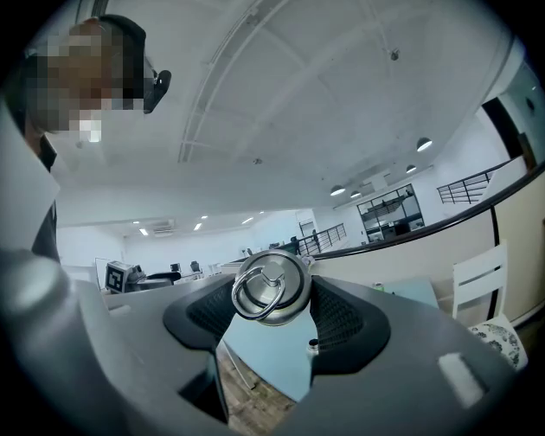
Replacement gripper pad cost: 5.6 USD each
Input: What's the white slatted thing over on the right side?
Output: It's a chair with a slatted back and a patterned seat.
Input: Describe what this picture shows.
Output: A fisheye view from a gripper holding a round metallic object with a ring on it, in a white open office with a person at the upper left.
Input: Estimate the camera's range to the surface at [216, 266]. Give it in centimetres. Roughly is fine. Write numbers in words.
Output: six hundred five centimetres
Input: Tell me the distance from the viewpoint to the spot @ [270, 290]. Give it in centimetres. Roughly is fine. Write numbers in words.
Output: seven centimetres
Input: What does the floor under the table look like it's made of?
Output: It looks like wood or wood-effect planks.
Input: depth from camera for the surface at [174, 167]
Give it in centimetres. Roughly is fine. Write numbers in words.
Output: two hundred forty-four centimetres
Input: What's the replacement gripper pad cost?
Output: 5.6 USD each
